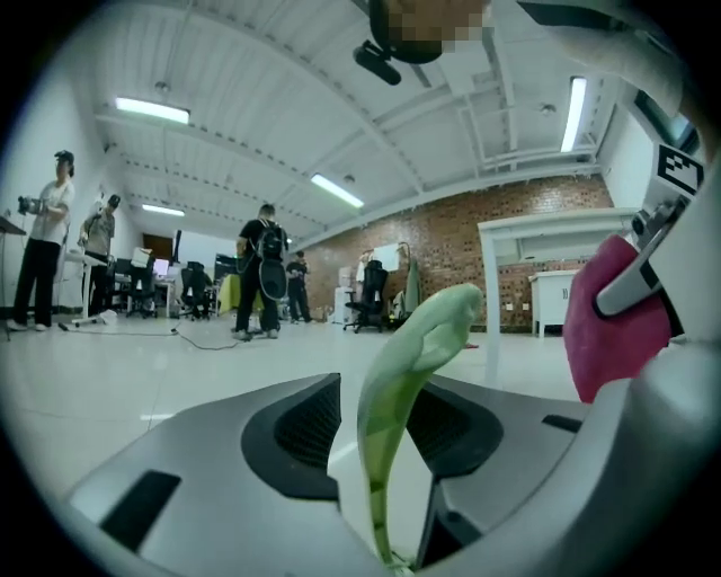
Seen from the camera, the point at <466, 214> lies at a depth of 2.55 m.
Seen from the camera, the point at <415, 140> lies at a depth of 2.13 m.
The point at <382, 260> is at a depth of 3.05 m.
